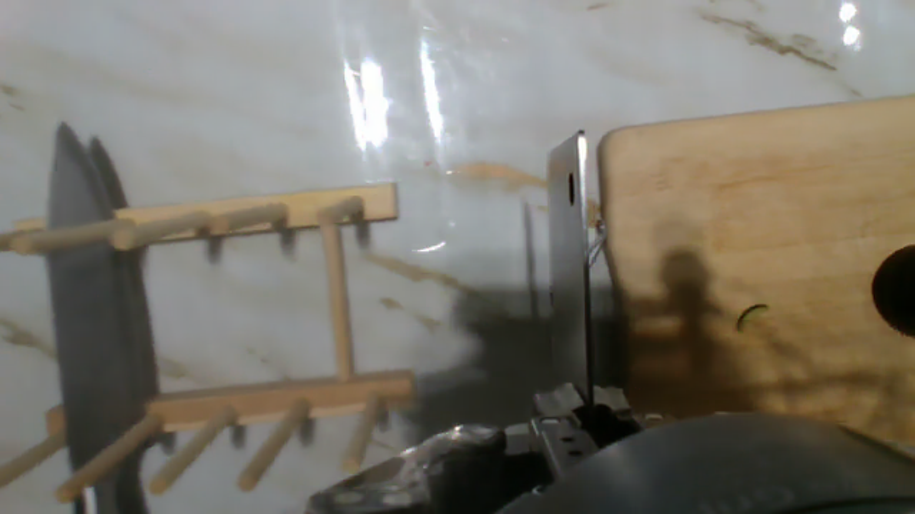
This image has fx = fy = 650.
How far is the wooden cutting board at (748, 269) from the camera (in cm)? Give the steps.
Actual size ≈ 15.3 cm
Edges: (618, 269), (877, 269)
Size in the image = 877 − 618 = 259 px
Depth = focal length × actual size / size in the image = 650 × 15.3 / 259 = 38.4 cm
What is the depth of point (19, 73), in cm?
37.0
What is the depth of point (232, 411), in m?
0.372
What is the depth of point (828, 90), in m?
0.389
